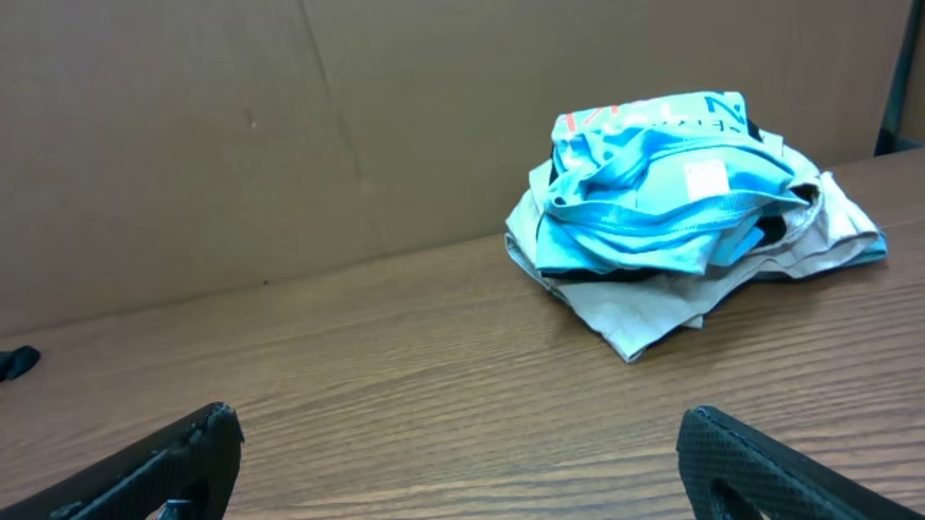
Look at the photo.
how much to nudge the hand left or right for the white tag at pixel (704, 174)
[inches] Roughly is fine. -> right by 7 inches
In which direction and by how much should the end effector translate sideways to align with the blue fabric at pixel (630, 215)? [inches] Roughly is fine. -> right by 5 inches
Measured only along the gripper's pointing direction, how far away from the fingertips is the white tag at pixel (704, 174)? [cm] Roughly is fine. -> 25 centimeters
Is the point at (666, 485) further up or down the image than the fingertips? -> down
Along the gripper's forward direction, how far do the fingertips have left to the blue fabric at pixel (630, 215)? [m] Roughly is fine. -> 0.25 meters
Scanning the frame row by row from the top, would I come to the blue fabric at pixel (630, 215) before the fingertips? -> yes
